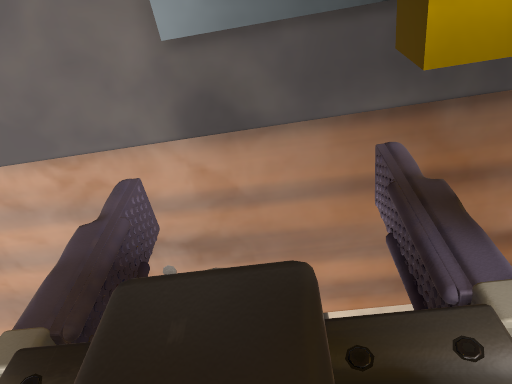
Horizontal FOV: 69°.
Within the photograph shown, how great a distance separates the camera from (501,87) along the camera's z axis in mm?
174

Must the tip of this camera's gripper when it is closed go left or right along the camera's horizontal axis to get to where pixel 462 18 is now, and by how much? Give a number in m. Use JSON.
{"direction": "right", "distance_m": 0.023}

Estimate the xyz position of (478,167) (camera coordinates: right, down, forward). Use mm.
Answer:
(129, -14, 218)

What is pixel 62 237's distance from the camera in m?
0.25

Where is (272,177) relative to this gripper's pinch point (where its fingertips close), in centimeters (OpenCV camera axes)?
(0.8, -0.8, 6.5)

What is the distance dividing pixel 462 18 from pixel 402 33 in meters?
0.01

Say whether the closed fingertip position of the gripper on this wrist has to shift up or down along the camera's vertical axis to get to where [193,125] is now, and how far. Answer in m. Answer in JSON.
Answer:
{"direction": "up", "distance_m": 0.032}

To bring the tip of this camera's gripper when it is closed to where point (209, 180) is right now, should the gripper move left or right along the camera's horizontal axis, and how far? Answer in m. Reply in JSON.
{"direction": "left", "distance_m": 0.029}

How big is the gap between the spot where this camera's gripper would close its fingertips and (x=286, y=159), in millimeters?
63

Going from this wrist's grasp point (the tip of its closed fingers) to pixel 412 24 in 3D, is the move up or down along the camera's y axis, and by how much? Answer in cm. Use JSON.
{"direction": "up", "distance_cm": 2.1}

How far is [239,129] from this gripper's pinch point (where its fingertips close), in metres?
0.04

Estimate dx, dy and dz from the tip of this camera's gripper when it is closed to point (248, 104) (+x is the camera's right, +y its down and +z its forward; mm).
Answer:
(-5, -41, 21)

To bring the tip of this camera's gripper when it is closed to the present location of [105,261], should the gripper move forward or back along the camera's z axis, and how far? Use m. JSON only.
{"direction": "back", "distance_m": 0.043}

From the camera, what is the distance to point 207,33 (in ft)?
0.53

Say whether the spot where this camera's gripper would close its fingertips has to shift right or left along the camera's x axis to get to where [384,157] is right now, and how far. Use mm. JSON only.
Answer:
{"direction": "right", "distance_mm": 45}

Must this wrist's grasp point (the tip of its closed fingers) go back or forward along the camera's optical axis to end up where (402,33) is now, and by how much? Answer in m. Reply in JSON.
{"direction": "back", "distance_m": 0.104}

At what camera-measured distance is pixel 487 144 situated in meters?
0.21

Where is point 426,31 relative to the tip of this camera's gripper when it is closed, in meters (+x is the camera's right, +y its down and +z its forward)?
(0.019, -0.018, -0.113)
